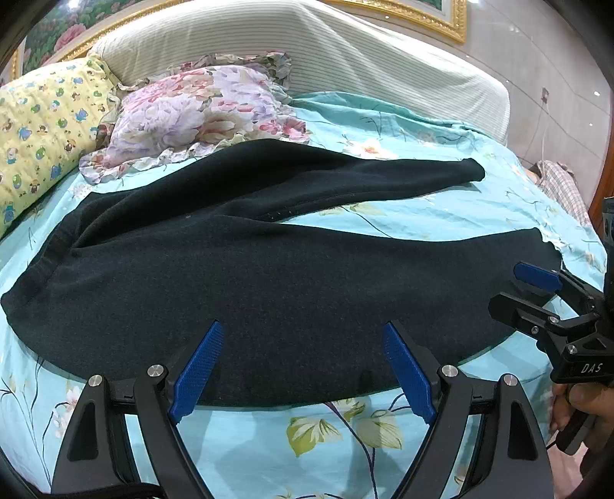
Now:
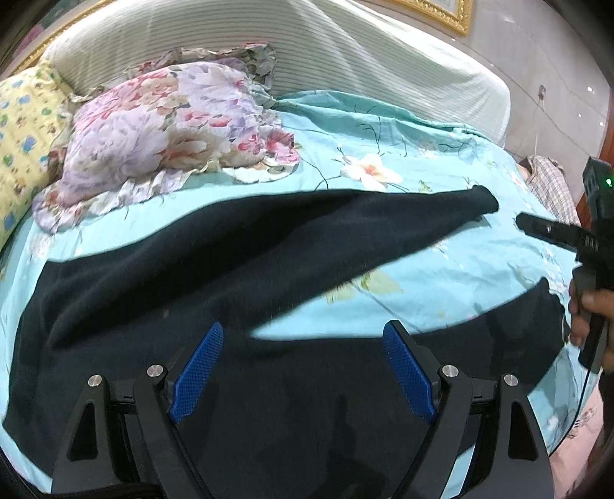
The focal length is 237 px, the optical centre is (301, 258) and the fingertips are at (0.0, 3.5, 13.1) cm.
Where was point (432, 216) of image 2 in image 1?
[419, 174]
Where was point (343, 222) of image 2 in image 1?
[339, 172]
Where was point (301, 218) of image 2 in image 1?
[304, 168]
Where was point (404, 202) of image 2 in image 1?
[394, 165]
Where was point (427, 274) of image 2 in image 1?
[411, 210]
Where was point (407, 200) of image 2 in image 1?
[397, 164]
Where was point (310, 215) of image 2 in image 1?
[312, 167]
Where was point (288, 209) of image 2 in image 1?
[293, 154]
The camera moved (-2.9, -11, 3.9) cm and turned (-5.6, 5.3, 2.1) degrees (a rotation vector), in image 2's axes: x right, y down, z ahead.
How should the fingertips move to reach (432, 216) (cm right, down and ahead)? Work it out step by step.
In image 1: (419, 174)
Lens distortion: too large to triangulate
Depth ≈ 27.9 cm
Right of the camera ≈ 17.5 cm
Down from the camera ≈ -5.6 cm
From the fingertips = (right, down, depth) - fingertips = (17.5, -5.6, 27.9) - (0.0, 3.5, 13.1) = (17.5, -9.1, 14.8) cm
If I closed now, would that point be between the fingertips? no
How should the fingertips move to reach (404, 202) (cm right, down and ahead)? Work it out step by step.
In image 1: (394, 165)
Lens distortion: too large to triangulate
Depth ≈ 29.0 cm
Right of the camera ≈ 13.7 cm
Down from the camera ≈ -7.4 cm
From the fingertips = (right, down, depth) - fingertips = (13.7, -7.4, 29.0) - (0.0, 3.5, 13.1) = (13.7, -10.9, 15.9) cm
If I closed now, would that point be between the fingertips? no
